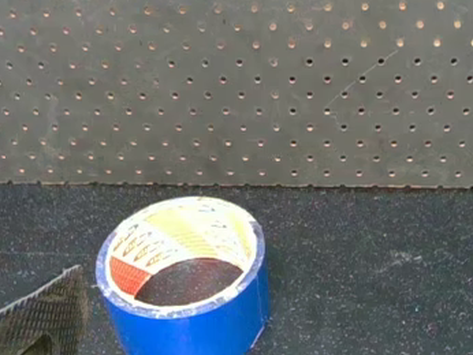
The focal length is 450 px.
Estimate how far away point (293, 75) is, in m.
0.33
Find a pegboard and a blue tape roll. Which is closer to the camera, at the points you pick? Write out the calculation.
Pegboard: pixel (358, 33), depth ≈ 31.8 cm
Blue tape roll: pixel (178, 339), depth ≈ 21.8 cm
Comparison: 21.8 < 31.8
Closer to the camera: blue tape roll
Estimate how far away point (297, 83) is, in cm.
33.6
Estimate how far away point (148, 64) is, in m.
0.34
